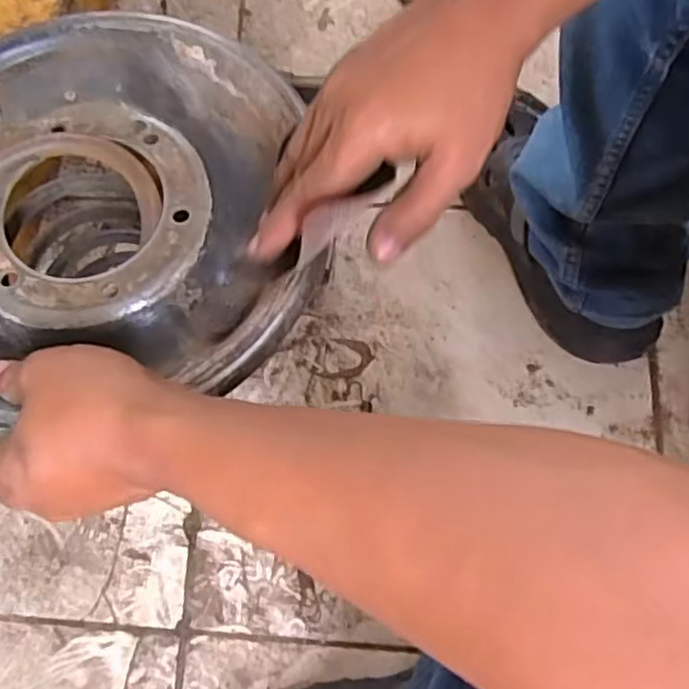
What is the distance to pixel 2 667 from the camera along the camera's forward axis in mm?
587

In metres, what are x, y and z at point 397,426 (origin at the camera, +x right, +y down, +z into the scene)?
(0.018, 0.028, 0.244)

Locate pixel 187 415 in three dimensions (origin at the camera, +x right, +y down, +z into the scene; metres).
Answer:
(-0.060, 0.027, 0.264)

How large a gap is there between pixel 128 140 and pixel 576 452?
301mm

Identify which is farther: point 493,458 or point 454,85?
point 454,85

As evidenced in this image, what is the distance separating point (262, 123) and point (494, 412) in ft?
1.190

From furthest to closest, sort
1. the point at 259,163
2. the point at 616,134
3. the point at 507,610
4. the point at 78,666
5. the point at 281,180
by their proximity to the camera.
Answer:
the point at 78,666, the point at 616,134, the point at 259,163, the point at 281,180, the point at 507,610

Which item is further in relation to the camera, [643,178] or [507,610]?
[643,178]

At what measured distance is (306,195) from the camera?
1.050ft

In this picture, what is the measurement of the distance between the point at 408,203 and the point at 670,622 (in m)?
0.199

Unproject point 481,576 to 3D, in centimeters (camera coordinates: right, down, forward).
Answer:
(3.7, 6.3, 19.8)

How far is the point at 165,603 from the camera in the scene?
606 mm

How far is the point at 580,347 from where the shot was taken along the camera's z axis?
63.2cm

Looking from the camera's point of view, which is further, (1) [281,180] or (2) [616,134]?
(2) [616,134]

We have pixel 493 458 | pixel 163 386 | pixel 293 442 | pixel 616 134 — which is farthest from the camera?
pixel 616 134

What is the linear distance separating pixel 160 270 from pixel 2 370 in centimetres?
9.4

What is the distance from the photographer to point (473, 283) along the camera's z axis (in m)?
0.679

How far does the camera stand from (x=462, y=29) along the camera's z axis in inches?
11.46

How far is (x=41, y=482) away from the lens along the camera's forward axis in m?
0.290

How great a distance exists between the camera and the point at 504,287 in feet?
2.226

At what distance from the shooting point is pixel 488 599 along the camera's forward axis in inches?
7.70

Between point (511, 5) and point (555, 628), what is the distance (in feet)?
0.764

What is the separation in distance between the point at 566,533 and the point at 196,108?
0.334 meters
